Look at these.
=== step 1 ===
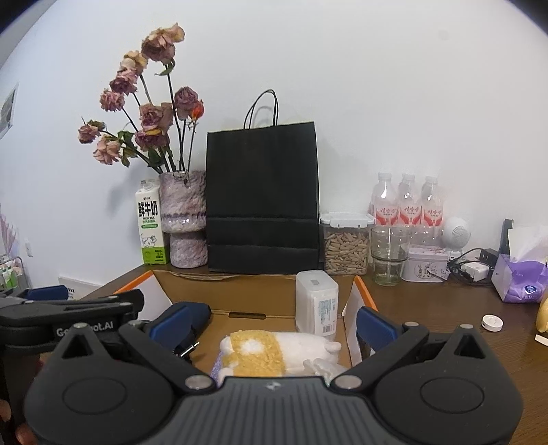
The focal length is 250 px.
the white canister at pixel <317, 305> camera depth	29.2 centimeters
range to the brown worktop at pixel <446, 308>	37.2 centimeters
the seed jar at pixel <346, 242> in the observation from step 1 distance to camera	53.3 centimeters
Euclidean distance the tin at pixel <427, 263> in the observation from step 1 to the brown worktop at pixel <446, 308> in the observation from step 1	13.2 centimeters
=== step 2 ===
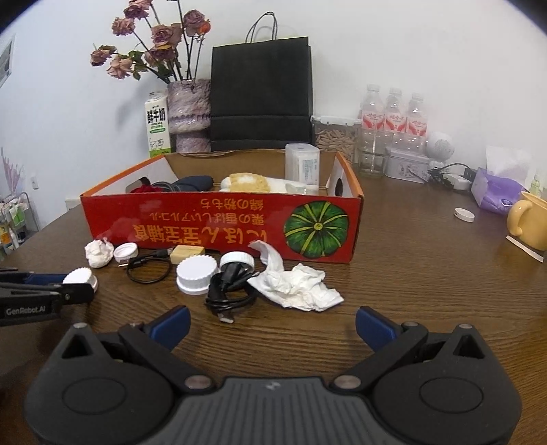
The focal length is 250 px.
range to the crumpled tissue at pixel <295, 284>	20.0 centimeters
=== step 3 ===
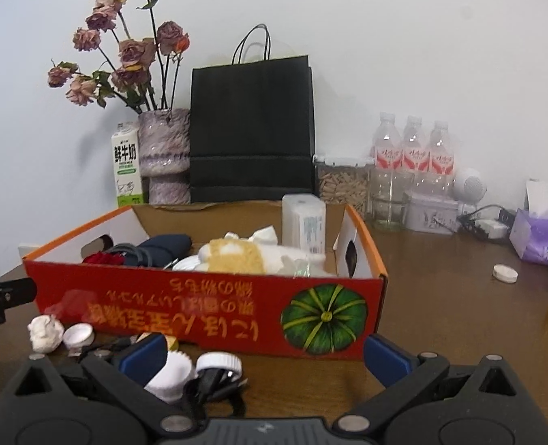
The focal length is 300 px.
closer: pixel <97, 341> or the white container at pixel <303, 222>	pixel <97, 341>
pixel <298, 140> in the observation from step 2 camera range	57.4 centimeters
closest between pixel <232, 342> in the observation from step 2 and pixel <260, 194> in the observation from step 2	pixel <232, 342> in the observation from step 2
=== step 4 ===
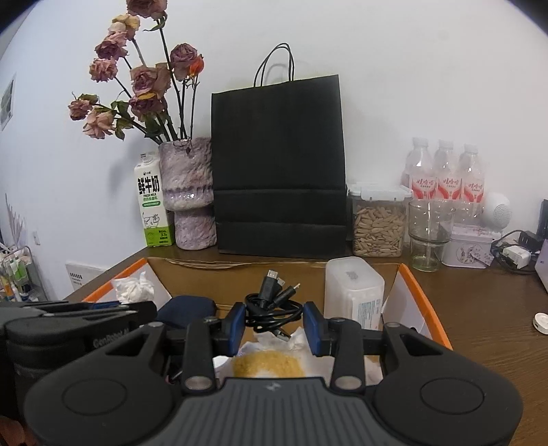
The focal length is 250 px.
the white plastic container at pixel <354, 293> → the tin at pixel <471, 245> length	33.8 centimeters
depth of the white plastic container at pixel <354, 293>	20.6 centimeters
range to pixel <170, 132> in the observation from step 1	57.2 centimeters
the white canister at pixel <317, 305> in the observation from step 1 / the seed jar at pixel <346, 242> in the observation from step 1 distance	27.3 centimeters
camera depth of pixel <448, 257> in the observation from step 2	26.1 centimeters
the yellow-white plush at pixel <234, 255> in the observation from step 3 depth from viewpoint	26.2 centimeters
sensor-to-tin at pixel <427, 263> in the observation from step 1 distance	48.0 centimeters
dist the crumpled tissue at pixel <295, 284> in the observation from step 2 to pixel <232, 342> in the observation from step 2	6.7 centimeters
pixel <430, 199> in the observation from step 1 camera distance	53.5 centimeters
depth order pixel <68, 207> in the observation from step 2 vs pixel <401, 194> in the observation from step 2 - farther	pixel <68, 207> in the observation from step 2
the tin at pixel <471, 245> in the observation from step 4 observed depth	36.8 centimeters
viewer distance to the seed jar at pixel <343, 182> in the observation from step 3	58.0 centimeters
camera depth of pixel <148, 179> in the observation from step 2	39.3 centimeters
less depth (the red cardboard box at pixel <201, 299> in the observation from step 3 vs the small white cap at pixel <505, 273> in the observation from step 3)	the red cardboard box
